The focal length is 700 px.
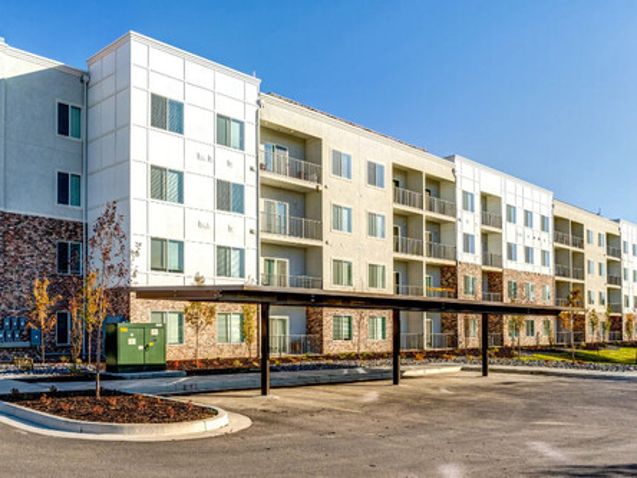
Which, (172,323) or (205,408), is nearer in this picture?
(205,408)

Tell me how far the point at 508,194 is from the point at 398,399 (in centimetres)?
4144

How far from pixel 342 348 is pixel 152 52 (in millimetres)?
19303

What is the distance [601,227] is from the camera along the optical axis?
248 ft

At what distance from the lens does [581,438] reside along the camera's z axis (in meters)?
13.5

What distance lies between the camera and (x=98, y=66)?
31711 mm

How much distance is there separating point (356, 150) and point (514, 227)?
21861mm

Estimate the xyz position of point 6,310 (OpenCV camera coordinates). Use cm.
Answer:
(-1301, 300, 2837)

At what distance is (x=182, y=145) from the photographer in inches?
1252

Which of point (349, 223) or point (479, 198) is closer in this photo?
point (349, 223)

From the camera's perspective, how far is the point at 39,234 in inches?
1173

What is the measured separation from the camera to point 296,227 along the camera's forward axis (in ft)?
125

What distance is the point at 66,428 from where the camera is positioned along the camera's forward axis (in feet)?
41.2

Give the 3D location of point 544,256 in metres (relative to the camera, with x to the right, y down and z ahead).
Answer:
(19.58, 1.50, 62.78)

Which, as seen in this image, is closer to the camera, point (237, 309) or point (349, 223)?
point (237, 309)

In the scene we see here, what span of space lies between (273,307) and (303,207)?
20.0ft

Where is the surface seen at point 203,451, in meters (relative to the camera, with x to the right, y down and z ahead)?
(-1.86, 3.42, 11.18)

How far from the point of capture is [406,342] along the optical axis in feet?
151

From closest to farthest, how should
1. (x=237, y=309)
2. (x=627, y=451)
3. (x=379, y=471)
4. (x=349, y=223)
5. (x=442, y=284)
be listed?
(x=379, y=471), (x=627, y=451), (x=237, y=309), (x=349, y=223), (x=442, y=284)

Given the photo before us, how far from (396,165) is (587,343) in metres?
31.9

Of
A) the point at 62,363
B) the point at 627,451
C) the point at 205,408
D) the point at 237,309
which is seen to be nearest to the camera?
the point at 627,451

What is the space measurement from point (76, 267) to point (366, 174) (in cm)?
1872

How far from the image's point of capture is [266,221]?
36.5m
